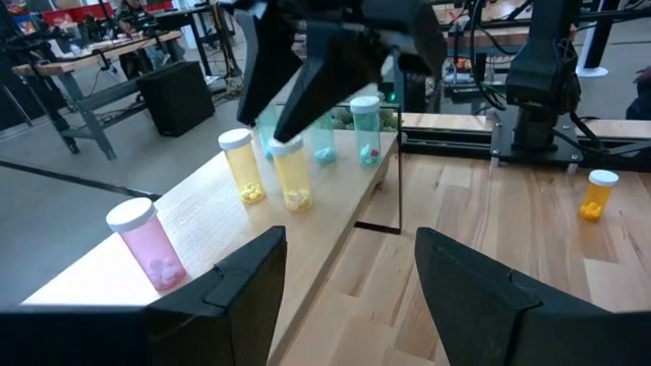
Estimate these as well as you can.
> Camera's-eye view: which sideways move, right or left, would risk hitting the pink bottle at (132, 219)?
Left
> If a laser pointer's dot moved from the pink bottle at (132, 219) to the yellow medicine bottle at (236, 146) on a screen displaying this picture, would it travel right or left?
Right
> A scanner reads this picture one horizontal line at a time, beginning with the bottom line. Which of the yellow medicine bottle at (236, 146) or the pink bottle at (132, 219) does it reach first?
The pink bottle
> Reading the picture upward from its lower edge, which comes last, the yellow medicine bottle at (236, 146) or the pink bottle at (132, 219)?
The yellow medicine bottle
